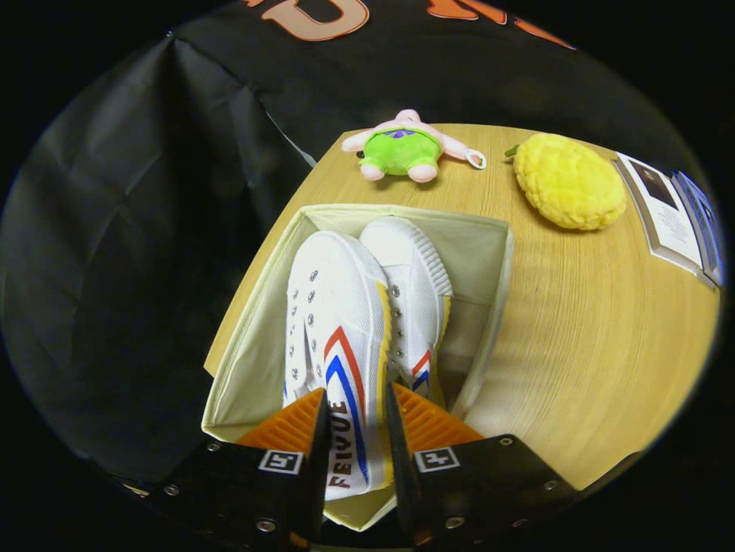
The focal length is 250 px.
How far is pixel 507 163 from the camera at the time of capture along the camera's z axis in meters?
0.407

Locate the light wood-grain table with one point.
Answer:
(589, 345)

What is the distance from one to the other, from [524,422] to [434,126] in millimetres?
760

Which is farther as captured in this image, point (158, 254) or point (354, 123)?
point (354, 123)

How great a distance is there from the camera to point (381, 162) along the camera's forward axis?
1.424ft

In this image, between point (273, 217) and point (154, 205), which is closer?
point (154, 205)

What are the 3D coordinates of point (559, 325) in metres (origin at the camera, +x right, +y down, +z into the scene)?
(0.264, 0.073, 0.265)

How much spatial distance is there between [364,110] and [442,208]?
62.4 cm

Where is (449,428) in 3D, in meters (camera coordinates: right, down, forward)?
(0.036, 0.073, 0.083)

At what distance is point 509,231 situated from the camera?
17.1 centimetres

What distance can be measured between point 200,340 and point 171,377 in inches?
8.19

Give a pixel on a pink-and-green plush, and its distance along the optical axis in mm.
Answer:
(403, 147), 403 mm

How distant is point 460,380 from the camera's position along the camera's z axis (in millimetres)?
288

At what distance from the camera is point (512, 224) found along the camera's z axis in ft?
1.177

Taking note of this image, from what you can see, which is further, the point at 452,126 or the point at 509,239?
the point at 452,126

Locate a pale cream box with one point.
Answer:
(486, 307)

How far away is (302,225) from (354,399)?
222mm

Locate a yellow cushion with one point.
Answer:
(569, 182)

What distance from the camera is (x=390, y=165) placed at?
1.418ft

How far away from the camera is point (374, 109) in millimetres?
693

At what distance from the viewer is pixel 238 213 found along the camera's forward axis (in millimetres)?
853
